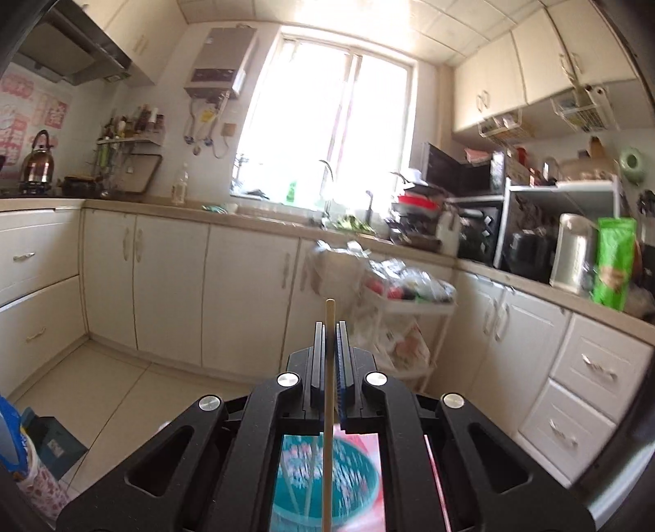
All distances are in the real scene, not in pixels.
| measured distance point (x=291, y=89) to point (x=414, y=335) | 6 ft |
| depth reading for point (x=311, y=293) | 3 ft |
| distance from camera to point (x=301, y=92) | 5 ft |
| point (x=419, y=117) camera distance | 5 ft |
